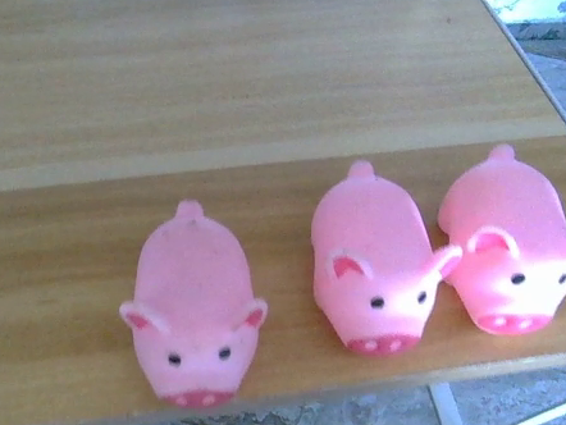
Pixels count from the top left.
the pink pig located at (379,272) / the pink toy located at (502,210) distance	4.0 cm
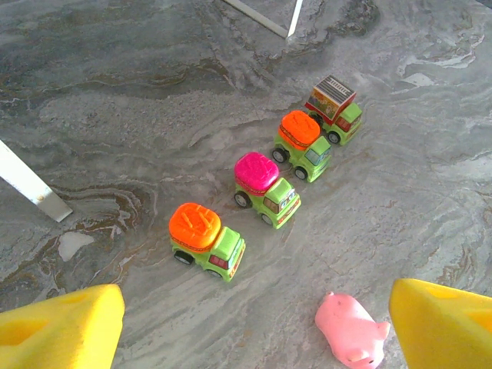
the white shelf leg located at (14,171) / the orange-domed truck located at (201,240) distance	10.2 cm
